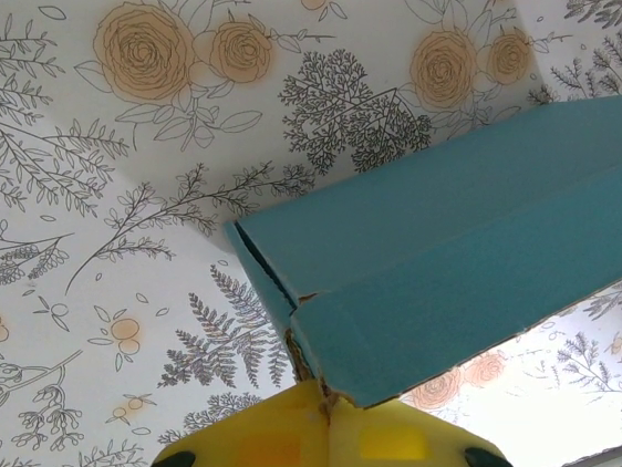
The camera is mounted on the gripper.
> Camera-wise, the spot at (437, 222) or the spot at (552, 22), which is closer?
the spot at (437, 222)
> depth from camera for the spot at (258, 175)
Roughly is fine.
around 215 millimeters
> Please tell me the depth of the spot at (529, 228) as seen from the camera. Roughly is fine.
around 103 millimeters
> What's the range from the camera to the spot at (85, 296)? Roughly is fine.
around 206 millimeters
